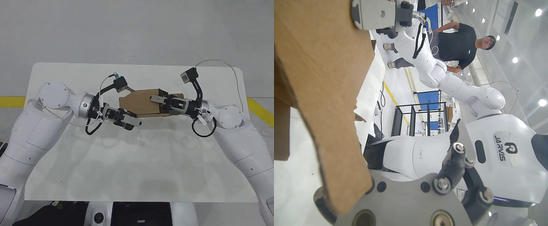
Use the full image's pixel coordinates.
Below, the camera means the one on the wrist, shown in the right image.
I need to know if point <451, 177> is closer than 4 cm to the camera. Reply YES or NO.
NO
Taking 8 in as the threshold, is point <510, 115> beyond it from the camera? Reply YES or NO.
YES
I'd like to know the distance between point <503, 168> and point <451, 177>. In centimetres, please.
31.8 cm
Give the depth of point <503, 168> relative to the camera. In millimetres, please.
254 mm
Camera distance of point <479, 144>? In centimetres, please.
31.9 cm
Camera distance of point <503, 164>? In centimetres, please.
25.5 cm
